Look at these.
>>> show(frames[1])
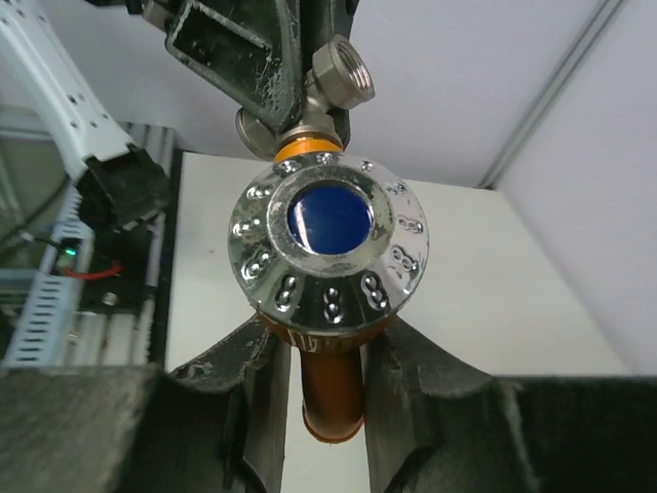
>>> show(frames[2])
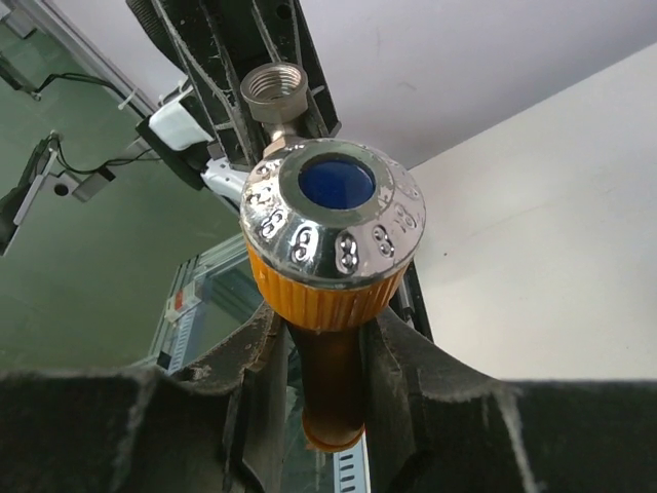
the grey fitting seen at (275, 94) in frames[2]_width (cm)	2.6
